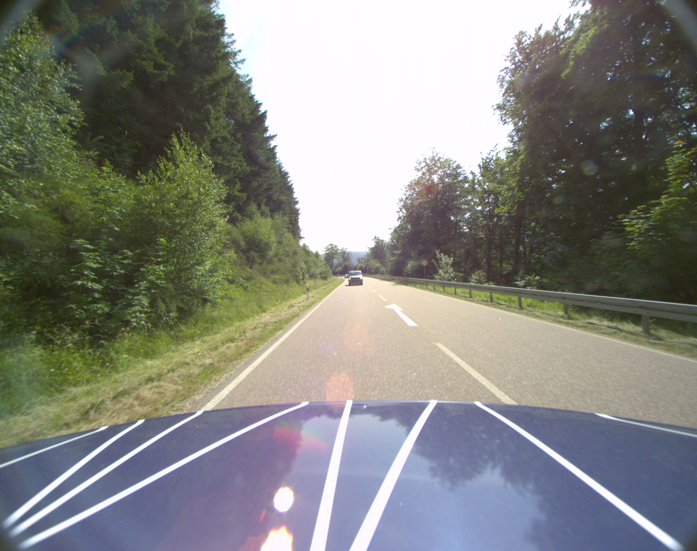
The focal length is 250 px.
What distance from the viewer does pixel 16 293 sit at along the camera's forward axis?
199 inches

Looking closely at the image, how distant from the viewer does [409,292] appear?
18.5 m

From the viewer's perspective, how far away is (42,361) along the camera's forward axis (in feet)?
14.4

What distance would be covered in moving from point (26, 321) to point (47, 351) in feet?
2.35

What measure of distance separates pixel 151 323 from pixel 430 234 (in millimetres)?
49886

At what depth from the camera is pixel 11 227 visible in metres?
5.29

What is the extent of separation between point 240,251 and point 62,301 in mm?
15114

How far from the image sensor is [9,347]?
421cm

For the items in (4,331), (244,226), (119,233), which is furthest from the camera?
(244,226)

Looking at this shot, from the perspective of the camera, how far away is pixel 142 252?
7.28 meters

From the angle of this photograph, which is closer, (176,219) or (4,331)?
(4,331)

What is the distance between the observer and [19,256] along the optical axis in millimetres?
5860

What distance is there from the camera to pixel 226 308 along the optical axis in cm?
1085

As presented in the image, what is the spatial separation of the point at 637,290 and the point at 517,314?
15.1 ft

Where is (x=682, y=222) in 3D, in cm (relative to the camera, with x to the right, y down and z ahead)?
(899, -141, 665)

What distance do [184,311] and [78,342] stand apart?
11.8ft

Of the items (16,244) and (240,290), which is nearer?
(16,244)

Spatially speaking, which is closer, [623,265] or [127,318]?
[127,318]

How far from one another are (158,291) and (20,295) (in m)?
2.24

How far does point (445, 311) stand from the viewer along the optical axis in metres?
10.0

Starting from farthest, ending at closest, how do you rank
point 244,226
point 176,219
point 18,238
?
1. point 244,226
2. point 176,219
3. point 18,238

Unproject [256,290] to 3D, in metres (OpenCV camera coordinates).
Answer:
(-6.12, 0.98, 16.68)

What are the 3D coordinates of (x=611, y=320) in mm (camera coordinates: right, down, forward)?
(8310, 1431, 7824)
